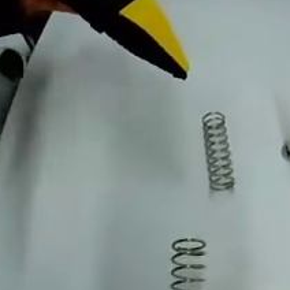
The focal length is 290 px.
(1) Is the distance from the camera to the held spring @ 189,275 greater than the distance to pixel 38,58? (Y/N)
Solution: N
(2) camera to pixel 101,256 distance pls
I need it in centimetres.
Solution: 16.4 cm
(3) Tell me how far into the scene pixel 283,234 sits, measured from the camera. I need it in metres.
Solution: 0.153 m
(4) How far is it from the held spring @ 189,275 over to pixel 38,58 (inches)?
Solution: 10.0 in
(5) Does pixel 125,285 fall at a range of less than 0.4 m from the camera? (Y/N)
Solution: Y
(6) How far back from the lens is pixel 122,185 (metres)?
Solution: 0.187 m
